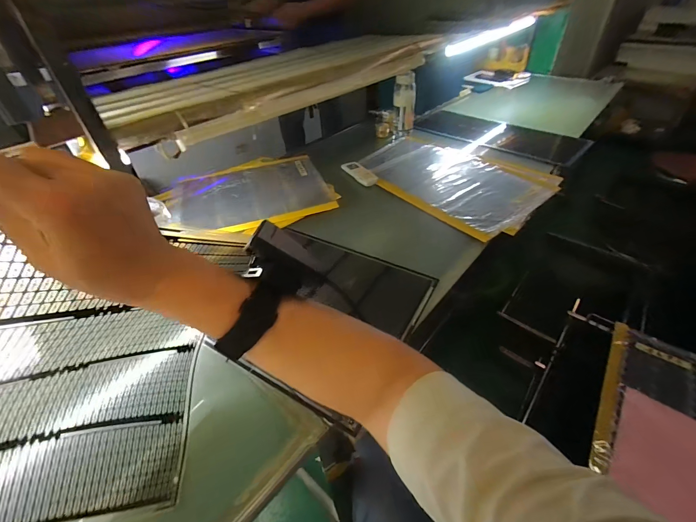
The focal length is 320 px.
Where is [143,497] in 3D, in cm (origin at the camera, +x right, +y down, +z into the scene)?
(-27.0, 31.3, 43.0)

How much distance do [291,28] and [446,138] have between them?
0.937 metres

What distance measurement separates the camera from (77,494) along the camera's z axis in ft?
1.345

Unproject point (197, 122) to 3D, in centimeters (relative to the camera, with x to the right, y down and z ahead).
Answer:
(-29.9, -27.6, 64.2)

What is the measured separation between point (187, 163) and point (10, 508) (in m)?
1.901

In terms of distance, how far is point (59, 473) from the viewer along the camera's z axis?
411 millimetres

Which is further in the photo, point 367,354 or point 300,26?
point 300,26

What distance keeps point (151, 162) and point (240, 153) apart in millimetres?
529

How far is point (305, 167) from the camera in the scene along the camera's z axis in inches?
43.95

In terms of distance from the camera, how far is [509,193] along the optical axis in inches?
37.72

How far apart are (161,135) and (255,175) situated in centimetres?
47.9

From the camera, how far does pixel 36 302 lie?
0.267 m

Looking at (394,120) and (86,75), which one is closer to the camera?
(394,120)

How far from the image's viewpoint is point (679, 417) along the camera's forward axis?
701 mm

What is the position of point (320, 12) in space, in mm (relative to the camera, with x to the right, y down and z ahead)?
(-132, -1190, 1542)

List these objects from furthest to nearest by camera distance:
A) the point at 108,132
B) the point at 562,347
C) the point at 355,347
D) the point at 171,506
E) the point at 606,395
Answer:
1. the point at 562,347
2. the point at 606,395
3. the point at 108,132
4. the point at 171,506
5. the point at 355,347

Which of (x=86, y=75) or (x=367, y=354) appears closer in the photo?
(x=367, y=354)

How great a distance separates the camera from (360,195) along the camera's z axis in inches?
39.49

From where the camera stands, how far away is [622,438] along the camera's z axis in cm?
72.1

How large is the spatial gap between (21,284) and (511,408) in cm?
173.3

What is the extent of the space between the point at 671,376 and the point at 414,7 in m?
1.666

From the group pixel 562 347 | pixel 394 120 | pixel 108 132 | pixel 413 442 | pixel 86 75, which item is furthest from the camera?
pixel 86 75

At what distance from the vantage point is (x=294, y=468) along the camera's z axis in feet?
1.519
